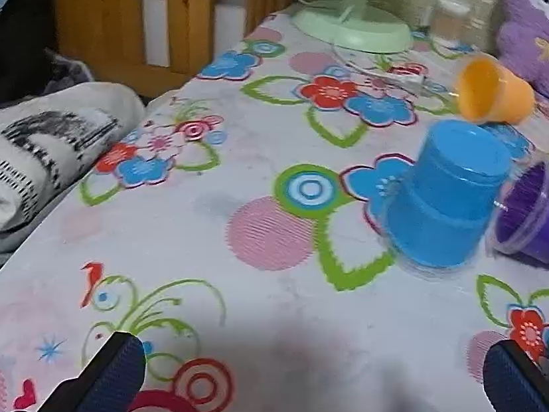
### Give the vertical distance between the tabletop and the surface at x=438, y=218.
4.3 cm

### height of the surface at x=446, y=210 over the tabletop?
4.9 cm

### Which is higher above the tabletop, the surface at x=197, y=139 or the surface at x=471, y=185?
the surface at x=471, y=185

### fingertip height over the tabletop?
7.8 cm

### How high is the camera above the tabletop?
19.5 cm

